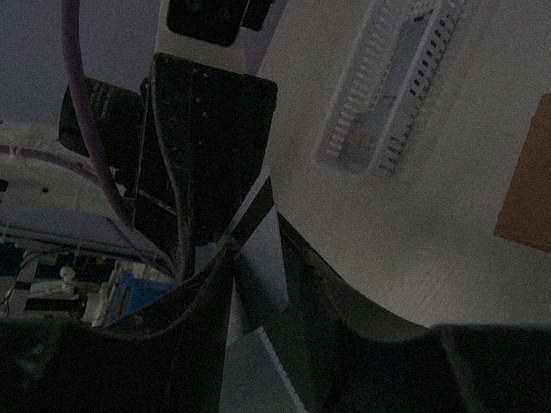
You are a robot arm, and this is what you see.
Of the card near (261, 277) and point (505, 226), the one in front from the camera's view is the card near (261, 277).
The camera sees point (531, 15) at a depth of 27.2 centimeters.
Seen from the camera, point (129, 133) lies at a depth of 25.1 centimeters.
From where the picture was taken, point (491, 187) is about 26.6 centimeters away.
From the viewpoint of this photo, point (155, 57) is 17.8 centimeters away.
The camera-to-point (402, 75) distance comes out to 36.3 centimeters.
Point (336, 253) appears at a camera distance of 39.5 centimeters.
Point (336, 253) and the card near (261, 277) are 28.6 centimeters apart.
